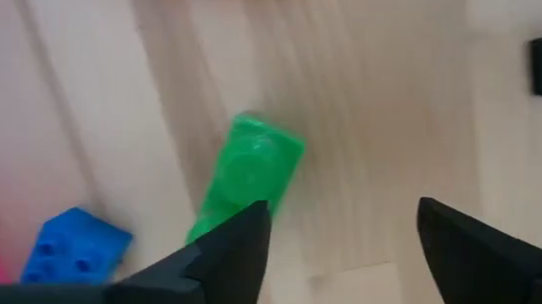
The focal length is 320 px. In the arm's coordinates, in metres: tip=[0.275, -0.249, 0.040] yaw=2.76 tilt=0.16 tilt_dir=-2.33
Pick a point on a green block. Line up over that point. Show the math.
Green block: pixel (260, 155)
Where the gripper would land: (330, 180)
Gap right in the picture ≈ -0.029 m
Gap up in the picture ≈ 0.019 m
Picture right, in the arm's axes = (cos(yaw), sin(yaw)) = (cos(2.76), sin(2.76)) = (-0.928, 0.372)
Picture up, in the arm's axes = (-sin(yaw), cos(yaw)) = (-0.372, -0.928)
Move = gap right · picture right + gap up · picture up = -0.029 · (-0.928, 0.372) + 0.019 · (-0.372, -0.928) = (0.020, -0.028) m
Goal = tip + move = (0.275, -0.249) + (0.020, -0.028) = (0.295, -0.277) m
Distance to move = √(0.020² + (-0.028)²) = 0.034 m
Lined up before moving (within 0.02 m)? 0.034 ≥ 0.02, so no
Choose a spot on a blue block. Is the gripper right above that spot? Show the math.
Blue block: pixel (80, 247)
Where the gripper would land: (330, 180)
Gap right in the picture ≈ -0.111 m
Gap up in the picture ≈ -0.024 m
Picture right, in the arm's axes = (cos(yaw), sin(yaw)) = (cos(2.76), sin(2.76)) = (-0.928, 0.372)
Picture up, in the arm's axes = (-sin(yaw), cos(yaw)) = (-0.372, -0.928)
Move = gap right · picture right + gap up · picture up = -0.111 · (-0.928, 0.372) + (-0.024) · (-0.372, -0.928) = (0.112, -0.019) m
Goal = tip + move = (0.275, -0.249) + (0.112, -0.019) = (0.387, -0.268) m
Distance to move = √(0.112² + (-0.019)²) = 0.114 m
Lined up (within 0.02 m)? 0.114 ≥ 0.02, so no
